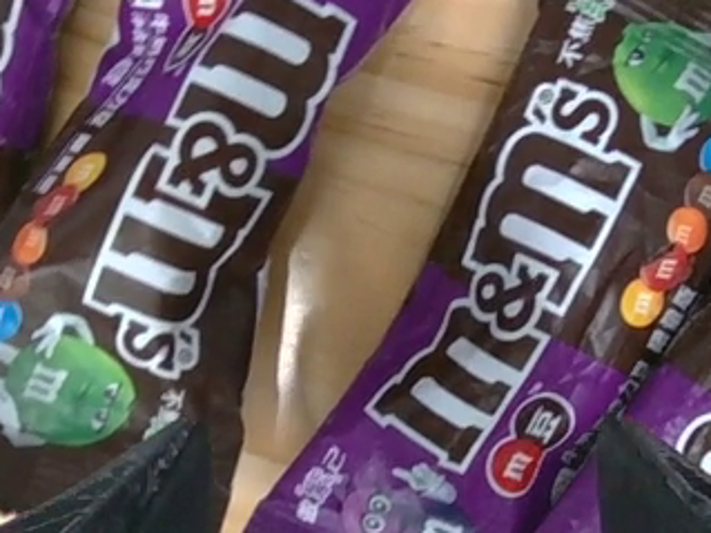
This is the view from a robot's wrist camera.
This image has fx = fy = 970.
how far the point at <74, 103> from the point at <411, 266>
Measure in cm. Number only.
7.4
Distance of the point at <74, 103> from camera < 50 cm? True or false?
True
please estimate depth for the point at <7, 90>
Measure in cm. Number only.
18.1
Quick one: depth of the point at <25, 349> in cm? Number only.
17.2
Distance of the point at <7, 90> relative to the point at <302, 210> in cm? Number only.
5.8
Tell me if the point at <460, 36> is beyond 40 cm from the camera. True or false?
False
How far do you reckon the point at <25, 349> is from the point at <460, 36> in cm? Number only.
9.9
